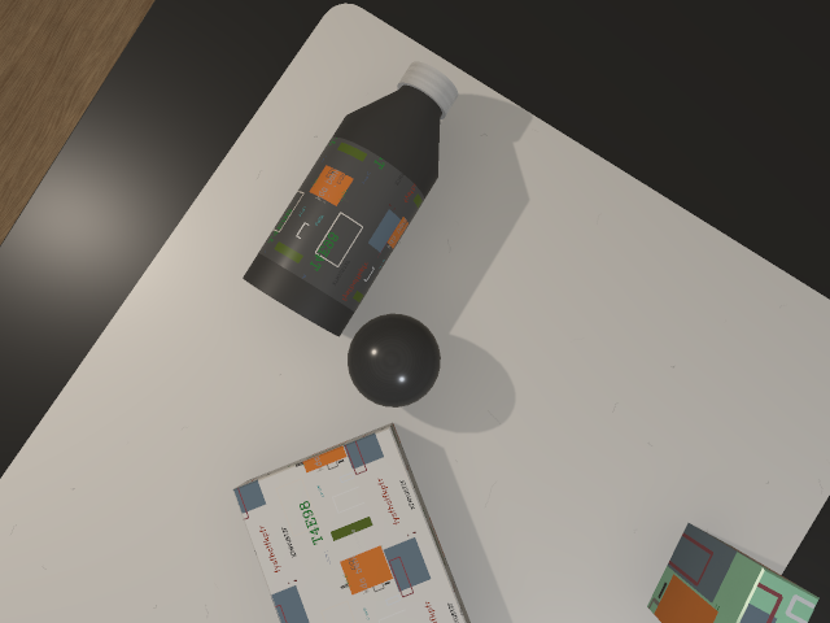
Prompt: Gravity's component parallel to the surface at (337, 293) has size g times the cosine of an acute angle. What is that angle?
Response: 44 deg

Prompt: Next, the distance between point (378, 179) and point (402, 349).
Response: 8.2 cm

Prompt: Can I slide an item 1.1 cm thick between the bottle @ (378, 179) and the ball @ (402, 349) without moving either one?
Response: no

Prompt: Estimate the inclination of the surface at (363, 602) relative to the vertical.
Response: 90 deg

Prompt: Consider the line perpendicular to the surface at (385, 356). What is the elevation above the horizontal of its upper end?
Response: 82 deg

